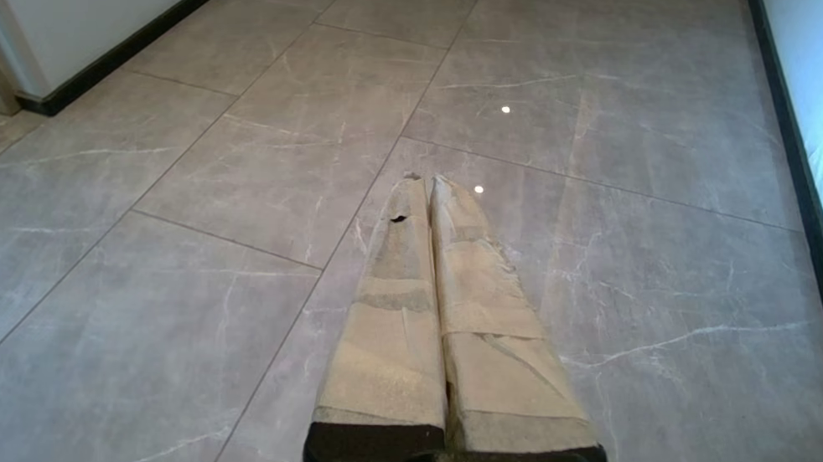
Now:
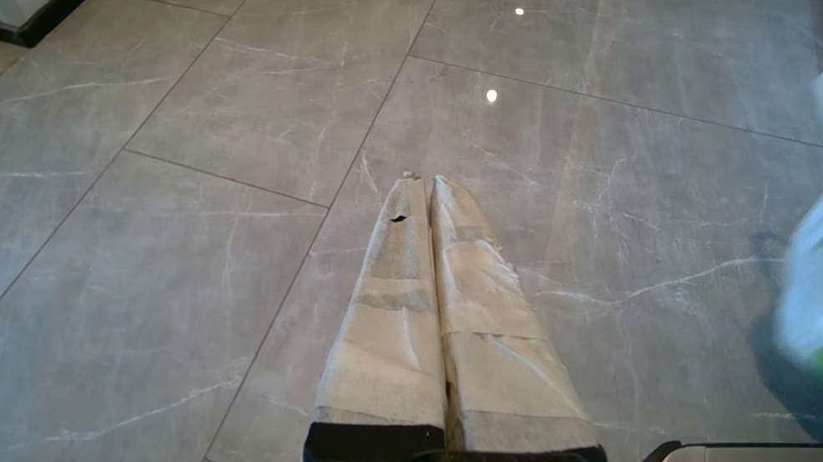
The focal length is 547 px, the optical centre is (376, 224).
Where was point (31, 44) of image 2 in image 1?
[52, 113]
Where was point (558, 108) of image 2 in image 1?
[538, 186]
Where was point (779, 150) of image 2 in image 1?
[742, 229]
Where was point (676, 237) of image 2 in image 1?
[650, 305]
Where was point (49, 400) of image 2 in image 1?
[36, 446]
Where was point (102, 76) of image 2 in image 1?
[115, 144]
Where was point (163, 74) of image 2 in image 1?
[172, 144]
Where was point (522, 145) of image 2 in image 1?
[505, 218]
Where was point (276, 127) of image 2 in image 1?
[275, 195]
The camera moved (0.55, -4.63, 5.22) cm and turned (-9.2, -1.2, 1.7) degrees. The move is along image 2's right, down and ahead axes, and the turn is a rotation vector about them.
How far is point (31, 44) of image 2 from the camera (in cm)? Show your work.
Same point in image 1: (52, 113)
Lens distortion: small
Without the rotation = (52, 113) rotated by (9.2, 1.2, -1.7) degrees = (48, 30)
Shift in x = 48 - 31 = 17 px
Pixels from centre = 48 - 376 = -328 px
Depth = (focal length × move right - pixels from centre × move ahead) / shift = (547 × 0.55 - (-328) × 5.22) / 17 = (300.85 - (-1712.16)) / 17 = 2013.01 / 17 = 118.4 cm
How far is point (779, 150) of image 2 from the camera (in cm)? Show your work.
Same point in image 1: (742, 229)
Lens distortion: small
Without the rotation = (742, 229) rotated by (9.2, 1.2, -1.7) degrees = (763, 129)
Shift in y = 129 - 150 = -21 px
Pixels from centre = 129 - 224 = -95 px
Depth = (focal length × move down - pixels from centre × move ahead) / shift = (547 × (-4.63) - (-95) × 5.22) / (-21) = (-2532.61 - (-495.9)) / (-21) = -2036.71 / (-21) = 97.0 cm
